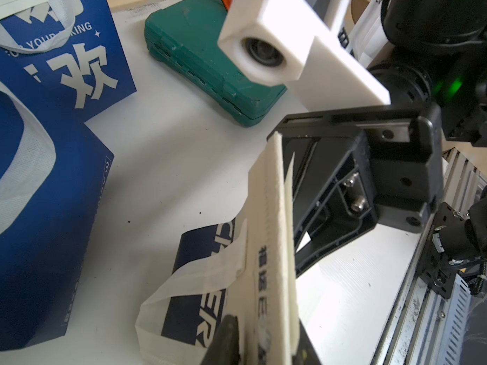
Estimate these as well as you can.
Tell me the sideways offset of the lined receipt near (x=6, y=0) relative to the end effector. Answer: Left by 23.5 cm
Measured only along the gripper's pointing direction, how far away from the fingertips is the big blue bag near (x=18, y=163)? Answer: 11.5 cm
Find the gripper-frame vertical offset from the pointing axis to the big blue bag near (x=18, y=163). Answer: Up by 2.4 cm
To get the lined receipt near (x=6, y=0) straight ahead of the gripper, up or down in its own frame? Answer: Up
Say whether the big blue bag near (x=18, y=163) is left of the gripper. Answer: Yes
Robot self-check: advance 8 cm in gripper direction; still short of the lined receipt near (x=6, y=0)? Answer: Yes
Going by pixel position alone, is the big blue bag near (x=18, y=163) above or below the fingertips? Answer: Above
